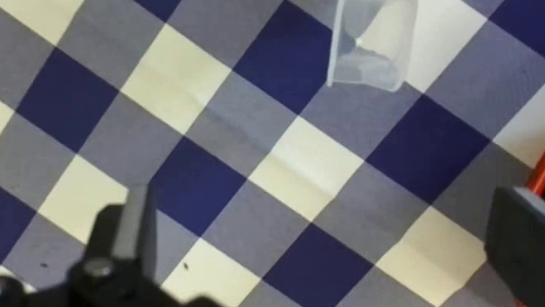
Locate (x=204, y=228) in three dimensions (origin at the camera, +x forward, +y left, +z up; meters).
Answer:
(0.320, 0.036, -0.040)

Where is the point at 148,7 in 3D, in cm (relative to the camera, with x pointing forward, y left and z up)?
(28.8, 6.0, 7.1)

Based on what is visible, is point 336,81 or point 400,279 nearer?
point 336,81

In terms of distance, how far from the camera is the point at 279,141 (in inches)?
12.00

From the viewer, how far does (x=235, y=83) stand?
0.297 meters

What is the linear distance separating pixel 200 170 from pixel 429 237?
0.393 feet

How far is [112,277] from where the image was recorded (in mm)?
110

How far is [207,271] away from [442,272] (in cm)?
12.1

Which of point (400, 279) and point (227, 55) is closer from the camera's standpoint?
point (227, 55)

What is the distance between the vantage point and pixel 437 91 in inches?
11.66

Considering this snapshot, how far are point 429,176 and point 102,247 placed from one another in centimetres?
21.6

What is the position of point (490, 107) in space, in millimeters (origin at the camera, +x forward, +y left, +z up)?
(298, -101, 22)

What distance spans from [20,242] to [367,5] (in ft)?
0.729

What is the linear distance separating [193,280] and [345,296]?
0.265 feet

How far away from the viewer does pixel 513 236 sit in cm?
15.5

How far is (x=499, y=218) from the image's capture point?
0.533 feet

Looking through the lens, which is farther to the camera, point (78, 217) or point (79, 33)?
point (78, 217)

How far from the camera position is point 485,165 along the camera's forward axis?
30.5cm

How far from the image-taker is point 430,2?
0.937 ft

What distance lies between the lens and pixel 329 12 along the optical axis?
0.943ft
